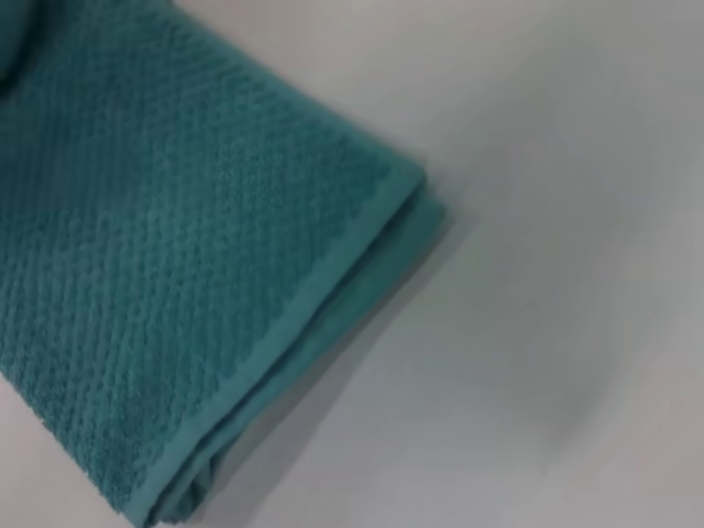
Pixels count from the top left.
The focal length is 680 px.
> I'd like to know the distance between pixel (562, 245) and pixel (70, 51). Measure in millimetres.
225
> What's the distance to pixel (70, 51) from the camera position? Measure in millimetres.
301
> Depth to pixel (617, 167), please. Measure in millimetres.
277
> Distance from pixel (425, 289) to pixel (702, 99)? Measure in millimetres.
134
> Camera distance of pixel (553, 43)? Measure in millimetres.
282
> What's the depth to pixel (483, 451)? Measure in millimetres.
277
